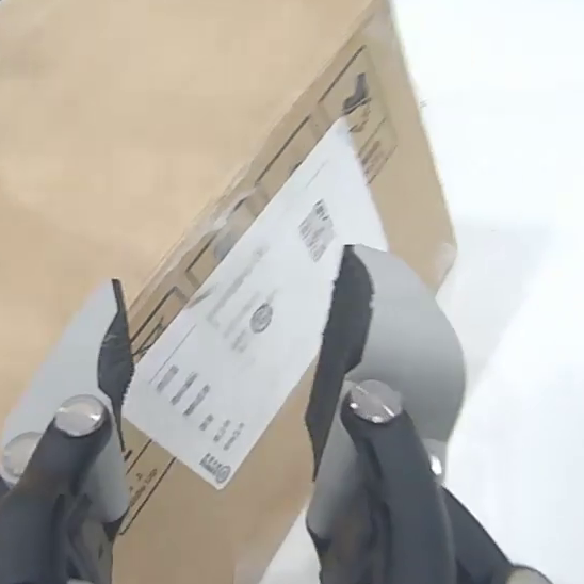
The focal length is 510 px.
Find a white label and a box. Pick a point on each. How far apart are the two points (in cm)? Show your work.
White label: at (223, 368), depth ≈ 18.1 cm
Box: at (147, 117), depth ≈ 17.6 cm
Difference across the image ≈ 9.1 cm
Depth difference = 18.1 - 17.6 = 0.5 cm
Straight-line distance = √(difference across the image² + depth difference²) = √(9.1² + 0.5²) = 9.1 cm
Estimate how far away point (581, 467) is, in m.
0.194
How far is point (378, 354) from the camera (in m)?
0.088
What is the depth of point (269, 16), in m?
0.185
